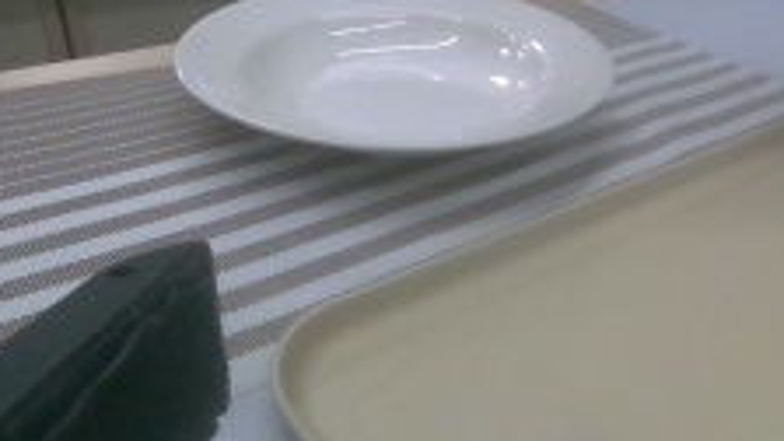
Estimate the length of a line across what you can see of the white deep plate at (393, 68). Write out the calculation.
Actual span: about 20.5 cm
Opposite edges: (176, 68), (610, 68)
Span in pixels = 610 - 176 = 434 px
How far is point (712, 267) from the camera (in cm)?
29.8
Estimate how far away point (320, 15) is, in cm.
42.7
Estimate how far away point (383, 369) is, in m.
0.237
